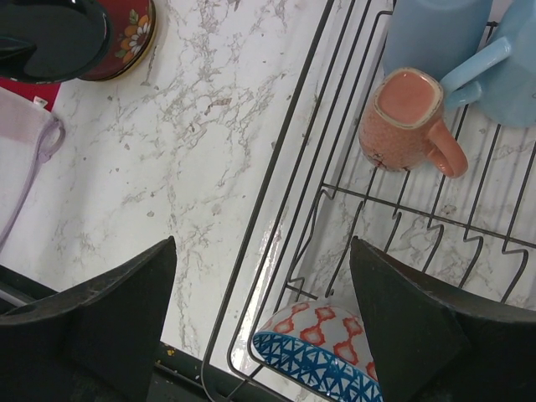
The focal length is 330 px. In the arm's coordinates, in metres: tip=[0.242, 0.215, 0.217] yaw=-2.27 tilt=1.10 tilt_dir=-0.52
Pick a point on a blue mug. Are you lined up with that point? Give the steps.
Blue mug: at (501, 70)
Spot straight below the gripper: (328, 258)
Error right in the picture ≈ 0.142 m
Error up in the picture ≈ 0.128 m
Picture right, in the arm's axes = (cos(yaw), sin(yaw)) = (cos(-2.27), sin(-2.27)) = (-0.644, -0.765)
Picture up, in the arm's axes = (-sin(yaw), cos(yaw)) = (0.765, -0.644)
Move = error right × picture right + error up × picture up = 0.142 × (-0.644, -0.765) + 0.128 × (0.765, -0.644) = (0.006, -0.191) m
Goal = tip + move = (0.242, 0.215) + (0.006, -0.191) = (0.248, 0.024) m
Length of the move = √(0.006² + (-0.191)²) = 0.191 m
Lined up (within 0.02 m)? 0.191 ≥ 0.02, so no
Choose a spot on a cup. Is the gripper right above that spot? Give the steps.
Cup: at (404, 133)
Spot straight below the gripper: (328, 258)
Error right in the picture ≈ 0.074 m
Error up in the picture ≈ 0.084 m
Picture right, in the arm's axes = (cos(yaw), sin(yaw)) = (cos(-2.27), sin(-2.27)) = (-0.644, -0.765)
Picture up, in the arm's axes = (-sin(yaw), cos(yaw)) = (0.765, -0.644)
Move = error right × picture right + error up × picture up = 0.074 × (-0.644, -0.765) + 0.084 × (0.765, -0.644) = (0.017, -0.111) m
Goal = tip + move = (0.242, 0.215) + (0.017, -0.111) = (0.259, 0.104) m
Length of the move = √(0.017² + (-0.111)²) = 0.112 m
Lined up (within 0.02 m)? 0.112 ≥ 0.02, so no
